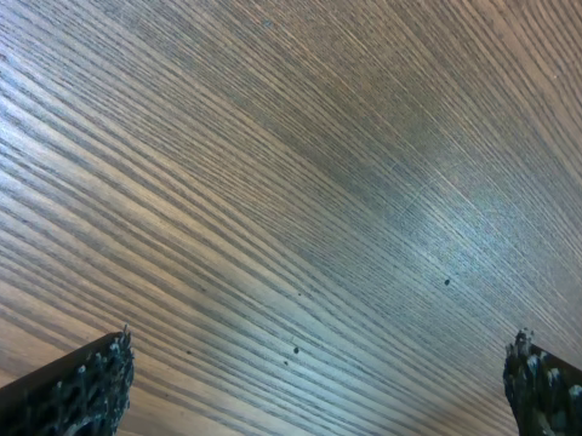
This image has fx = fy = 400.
Prompt: How far is it from the spot at pixel column 306, row 296 over to the spot at pixel column 334, row 336 in centimeters?
Response: Approximately 3 cm.

Prompt: How far into the scene is the spot at pixel column 306, row 296, counting from the camera in centimeters?
Response: Approximately 20 cm.

Prompt: What's the distance to the spot at pixel column 509, row 244 from the camera position in centimeters?
Response: Approximately 20 cm.

Prompt: Depth check: which is nearer the camera, the spot at pixel column 502, row 369 or the spot at pixel column 319, row 112?
Response: The spot at pixel column 319, row 112.

